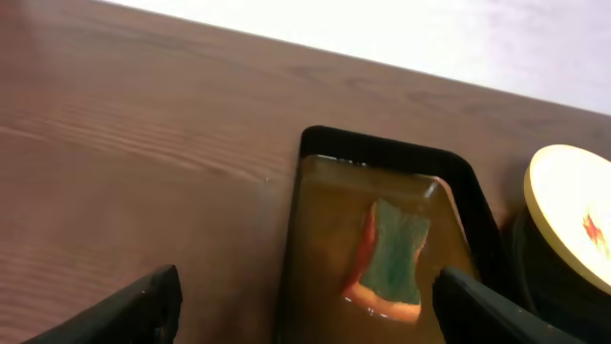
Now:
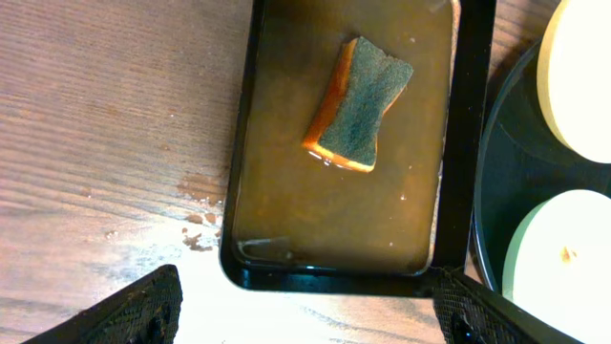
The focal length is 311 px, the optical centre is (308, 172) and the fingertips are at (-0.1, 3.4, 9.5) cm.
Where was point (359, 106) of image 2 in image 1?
[391, 250]
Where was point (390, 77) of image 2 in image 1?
[412, 227]
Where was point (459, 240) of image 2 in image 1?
out of view
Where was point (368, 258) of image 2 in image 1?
out of view
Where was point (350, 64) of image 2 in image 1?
[375, 219]
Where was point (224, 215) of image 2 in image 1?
out of view
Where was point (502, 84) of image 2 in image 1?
[512, 236]
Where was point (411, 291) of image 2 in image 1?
out of view
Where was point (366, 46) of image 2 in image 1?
[385, 205]
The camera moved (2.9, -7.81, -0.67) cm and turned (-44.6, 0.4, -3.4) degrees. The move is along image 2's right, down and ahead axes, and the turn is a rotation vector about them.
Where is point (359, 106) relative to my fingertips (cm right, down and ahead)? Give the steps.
In image 1: (391, 250)
Lens distortion: small
Without the rotation = (391, 250) rotated by (44.6, -0.4, 3.4) degrees = (401, -5)
Shift in y = -5 − 106 = -111 px
Pixels from centre = -5 − 172 = -177 px
Depth = (focal length × move down − pixels from centre × move ahead) ÷ shift = (311 × (-7.81) − (-177) × (-0.67)) ÷ (-111) = (-2428.91 − 118.59) ÷ (-111) = -2547.5 ÷ (-111) = 23.0 cm
Right of the camera = (x − centre x) × depth ÷ focal length = (359 − 308) × 23.0 ÷ 311 = 3.8 cm
Down from the camera = (y − centre y) × depth ÷ focal length = (106 − 172) × 23.0 ÷ 311 = -4.9 cm
From the fingertips = (right, down, depth) − fingertips = (3.8, -4.9, 23.0) − (-0.1, 3.4, 9.5) = (3.9, -8.3, 13.5) cm
Between the fingers? no
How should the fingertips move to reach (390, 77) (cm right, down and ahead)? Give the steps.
In image 1: (412, 227)
Lens distortion: small
Without the rotation = (412, 227) rotated by (44.6, -0.4, 3.4) degrees = (433, -34)
Shift in y = -34 − 77 = -111 px
Pixels from centre = -34 − 172 = -206 px
Depth = (focal length × move down − pixels from centre × move ahead) ÷ shift = (311 × (-7.81) − (-206) × (-0.67)) ÷ (-111) = (-2428.91 − 138.02) ÷ (-111) = -2566.93 ÷ (-111) = 23.1 cm
Right of the camera = (x − centre x) × depth ÷ focal length = (390 − 308) × 23.1 ÷ 311 = 6.1 cm
Down from the camera = (y − centre y) × depth ÷ focal length = (77 − 172) × 23.1 ÷ 311 = -7.1 cm
From the fingertips = (right, down, depth) − fingertips = (6.1, -7.1, 23.1) − (-0.1, 3.4, 9.5) = (6.2, -10.5, 13.6) cm
Between the fingers? no
